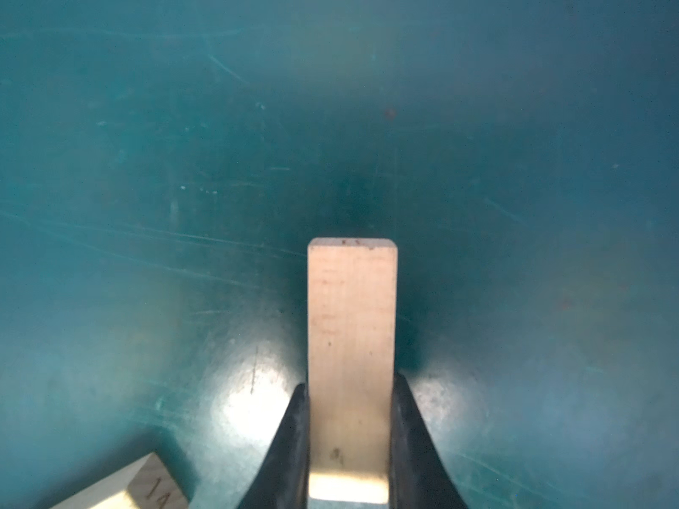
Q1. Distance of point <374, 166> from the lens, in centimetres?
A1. Close to 8.6 centimetres.

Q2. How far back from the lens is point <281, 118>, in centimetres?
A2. It's about 8.4 centimetres away.

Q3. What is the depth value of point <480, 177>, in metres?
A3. 0.085 metres from the camera.

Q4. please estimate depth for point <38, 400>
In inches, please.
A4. It's 4.2 inches away.

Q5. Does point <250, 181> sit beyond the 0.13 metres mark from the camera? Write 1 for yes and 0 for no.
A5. 0

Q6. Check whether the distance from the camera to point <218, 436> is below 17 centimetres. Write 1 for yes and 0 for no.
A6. 1

